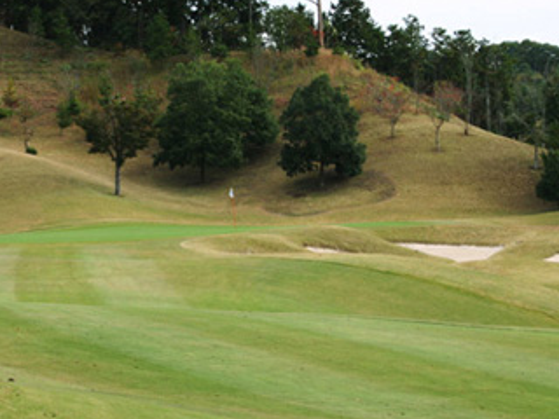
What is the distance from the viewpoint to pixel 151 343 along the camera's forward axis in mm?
16981

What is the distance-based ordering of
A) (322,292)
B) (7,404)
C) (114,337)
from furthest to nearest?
(322,292) > (114,337) > (7,404)

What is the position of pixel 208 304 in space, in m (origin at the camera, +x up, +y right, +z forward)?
(-2.84, -2.11, 25.21)

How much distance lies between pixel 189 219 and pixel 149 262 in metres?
34.8

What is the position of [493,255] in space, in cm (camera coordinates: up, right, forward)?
(-251, 1151, 4635)

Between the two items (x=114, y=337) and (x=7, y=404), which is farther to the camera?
(x=114, y=337)

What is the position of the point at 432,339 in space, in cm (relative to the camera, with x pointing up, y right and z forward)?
(-297, 348, 1951)

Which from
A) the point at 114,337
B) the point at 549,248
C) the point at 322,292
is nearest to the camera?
the point at 114,337

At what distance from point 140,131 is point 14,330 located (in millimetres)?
55795

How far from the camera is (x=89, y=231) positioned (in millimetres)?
49659

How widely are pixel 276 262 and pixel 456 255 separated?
20541 mm

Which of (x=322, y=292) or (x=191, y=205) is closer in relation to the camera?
(x=322, y=292)

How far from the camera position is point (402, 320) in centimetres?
2354

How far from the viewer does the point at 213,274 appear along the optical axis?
29172mm

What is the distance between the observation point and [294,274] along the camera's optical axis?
29.5 meters

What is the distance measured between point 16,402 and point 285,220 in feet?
191

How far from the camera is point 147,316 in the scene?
793 inches

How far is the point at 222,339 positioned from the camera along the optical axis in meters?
17.9

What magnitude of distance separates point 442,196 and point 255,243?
1508 inches

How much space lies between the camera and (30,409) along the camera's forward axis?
10.3 m

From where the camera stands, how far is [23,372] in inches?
545

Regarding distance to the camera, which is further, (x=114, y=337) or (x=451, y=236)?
(x=451, y=236)

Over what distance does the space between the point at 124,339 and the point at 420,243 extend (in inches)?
1433
